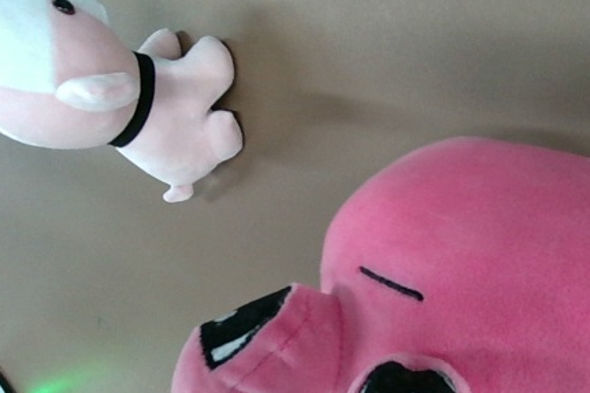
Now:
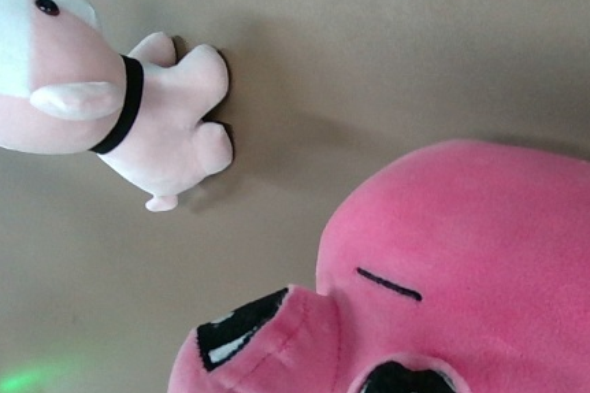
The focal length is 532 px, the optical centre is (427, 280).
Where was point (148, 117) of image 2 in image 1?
[162, 107]
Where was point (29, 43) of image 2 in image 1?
[51, 41]
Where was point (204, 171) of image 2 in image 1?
[217, 158]
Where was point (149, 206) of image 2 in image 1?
[167, 196]
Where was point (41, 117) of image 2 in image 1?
[67, 110]
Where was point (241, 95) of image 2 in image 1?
[247, 81]
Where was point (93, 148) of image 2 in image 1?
[112, 142]
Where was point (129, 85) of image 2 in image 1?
[142, 78]
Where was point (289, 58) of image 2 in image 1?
[291, 40]
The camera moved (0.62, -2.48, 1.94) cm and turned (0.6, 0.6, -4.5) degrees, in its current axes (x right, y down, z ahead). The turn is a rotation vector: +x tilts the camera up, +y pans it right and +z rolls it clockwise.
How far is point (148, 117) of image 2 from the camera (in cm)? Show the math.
Match in image 1: (162, 107)
Lens distortion: small
Corrected for the turn = (162, 107) rotated by (-0.6, -0.6, 4.5) degrees = (170, 92)
Disparity in y = 92 − 117 = -25 px
Pixels from centre = 92 − 280 = -188 px
Depth = (focal length × move down − pixels from centre × move ahead) / disparity = (532 × (-2.48) − (-188) × 1.94) / (-25) = (-1319.36 − (-364.72)) / (-25) = -954.64 / (-25) = 38.2 cm
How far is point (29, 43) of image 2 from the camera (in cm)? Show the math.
Match in image 1: (51, 41)
Lens distortion: small
Corrected for the turn = (51, 41) rotated by (-0.6, -0.6, 4.5) degrees = (64, 17)
Disparity in x = 64 − 29 = 35 px
Pixels from centre = 64 − 427 = -363 px
Depth = (focal length × move right − pixels from centre × move ahead) / disparity = (532 × 0.62 − (-363) × 1.94) / 35 = (329.84 − (-704.22)) / 35 = 1034.06 / 35 = 29.5 cm
